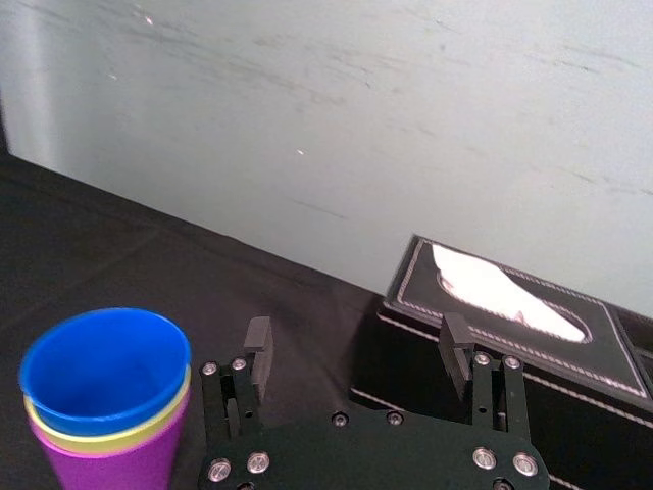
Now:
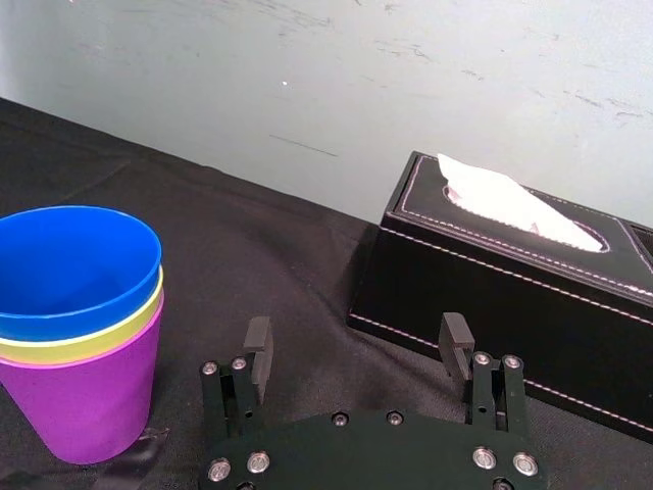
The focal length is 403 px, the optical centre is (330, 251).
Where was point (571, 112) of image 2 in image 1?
[569, 186]
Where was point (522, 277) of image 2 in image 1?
hidden
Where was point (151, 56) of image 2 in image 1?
[180, 125]
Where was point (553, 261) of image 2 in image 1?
[534, 353]
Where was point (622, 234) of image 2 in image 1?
[606, 321]
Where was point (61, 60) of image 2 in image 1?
[100, 127]
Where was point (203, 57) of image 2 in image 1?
[227, 128]
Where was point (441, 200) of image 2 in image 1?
[435, 289]
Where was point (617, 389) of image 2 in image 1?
[602, 475]
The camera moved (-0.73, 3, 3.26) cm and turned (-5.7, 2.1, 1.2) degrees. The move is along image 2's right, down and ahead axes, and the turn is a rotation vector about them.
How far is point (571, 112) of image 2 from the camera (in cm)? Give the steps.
Same point in image 1: (569, 186)
Lens distortion: small
Without the rotation = (569, 186) rotated by (5.7, -2.1, -1.2) degrees = (553, 141)
Shift in y = 141 − 112 = 29 px
Pixels from centre = 141 − 251 = -110 px
Depth = (focal length × move down − pixels from centre × move ahead) / shift = (403 × 3 − (-110) × 3.26) / 29 = (1209 − (-358.6)) / 29 = 1567.6 / 29 = 54.1 cm
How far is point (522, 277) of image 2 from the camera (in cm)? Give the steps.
Same point in image 1: hidden, so can't triangulate
Depth ≈ 22.6 cm
